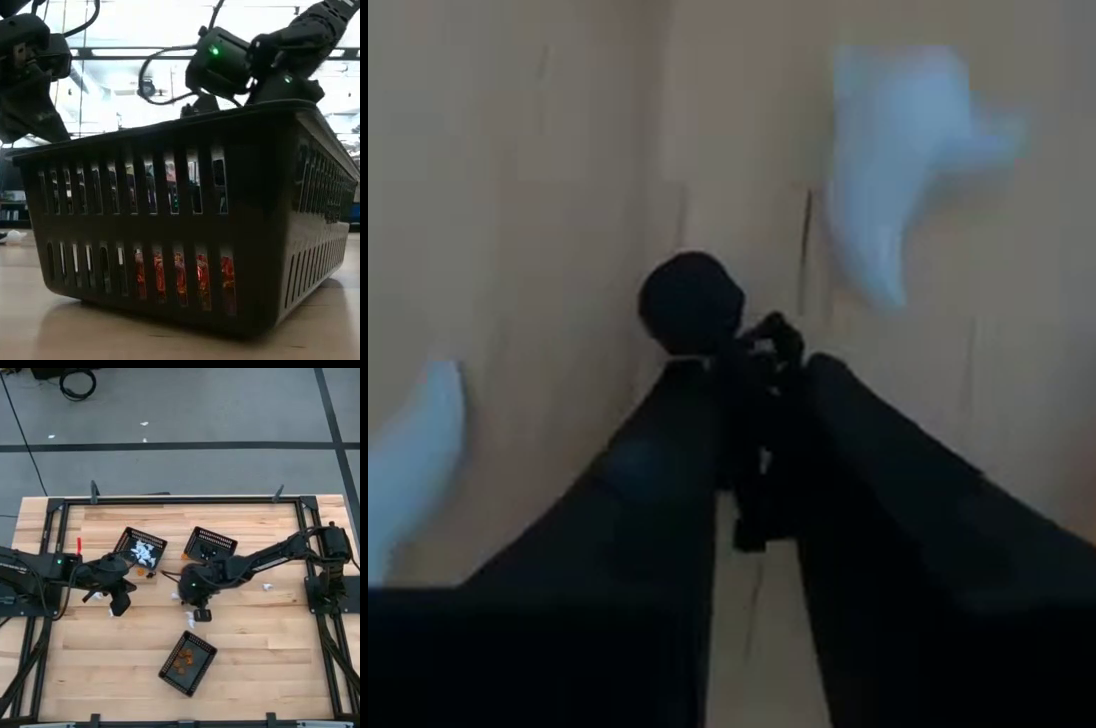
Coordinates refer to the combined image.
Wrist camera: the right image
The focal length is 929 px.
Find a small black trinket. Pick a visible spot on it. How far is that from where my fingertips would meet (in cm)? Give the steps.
Where the fingertips would meet: pixel (745, 396), depth ≈ 10.9 cm
Small black trinket: pixel (696, 305), depth ≈ 10.6 cm
Ahead = object depth - fingertip depth = 10.6 - 10.9 = -0.3 cm
Right of the fingertips ≈ -0.6 cm
Down from the fingertips ≈ -1.1 cm
Distance = √(ahead² + right² + down²) = √((-0.3)² + (-0.6)² + (-1.1)²) = 1.3 cm
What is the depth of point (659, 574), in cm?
6.1
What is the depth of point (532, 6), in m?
0.13
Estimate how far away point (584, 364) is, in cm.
11.9
